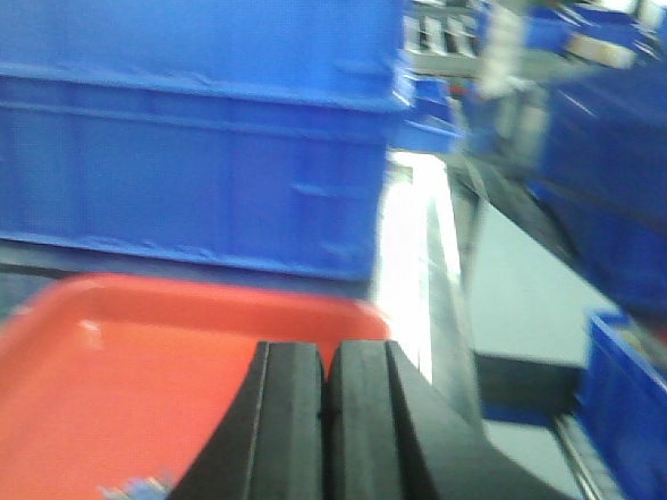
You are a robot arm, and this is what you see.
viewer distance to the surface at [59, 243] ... 0.525 m
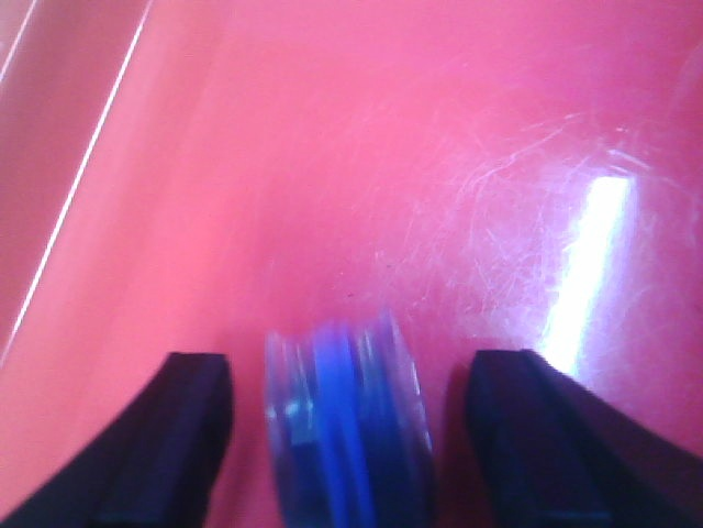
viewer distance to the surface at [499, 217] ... 0.121 m
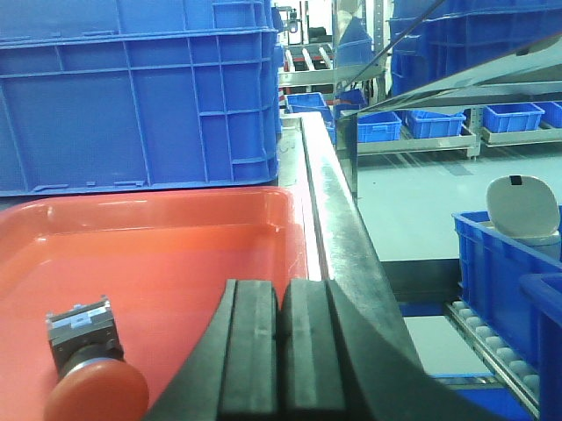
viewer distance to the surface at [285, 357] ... 0.081 m
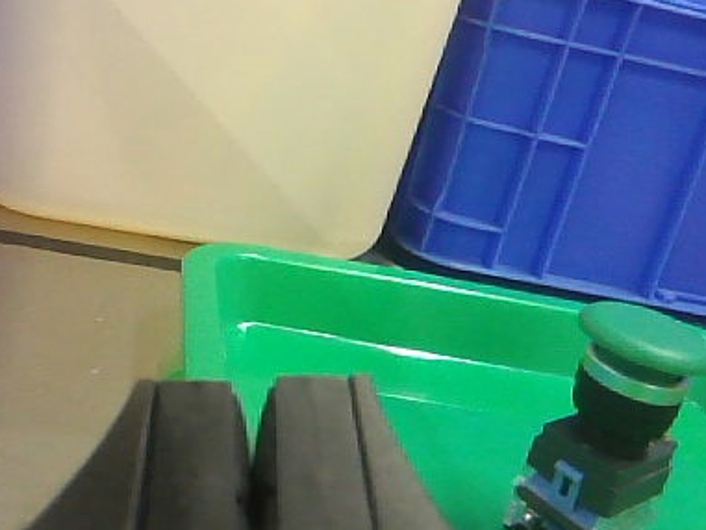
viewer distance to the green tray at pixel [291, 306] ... 0.387 m
